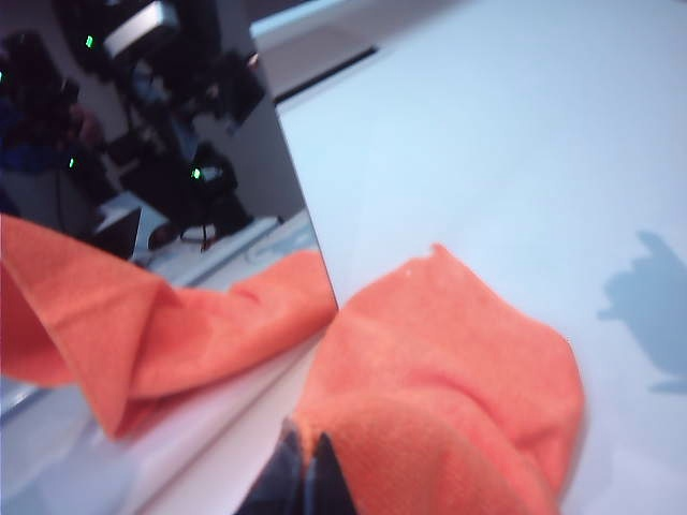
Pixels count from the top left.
Q: Give the 3D distance separating the cloth seen at x=451, y=374 and the surface at x=608, y=212. (Unit: centimeters) Leave out the unit.
A: 24.7
Q: Need to know how much deeper the surface at x=15, y=141 is than the cloth seen at x=451, y=374. (Unit: centimeters) Leave out the unit.
A: 81.2
Q: Which is farther from the spot the photo was taken from, the surface at x=647, y=458 or the surface at x=517, y=306?
A: surface at x=517, y=306
Q: Estimate how far from the lens the surface at x=559, y=88 is. (Unit: centimeters) Leave out the unit.
A: 57.4
Q: For the log: distance between the surface at x=409, y=288 and the surface at x=637, y=422? (Unit: centimeters) Leave out the unit.
A: 15.9
Q: what is distance of the surface at x=608, y=212 to the camera
(Unit: centimeters) Leave out the unit.
A: 42.4
Q: How far do you reckon the surface at x=15, y=141 is from the surface at x=559, y=88? (Unit: centimeters) Leave out the unit.
A: 111.9
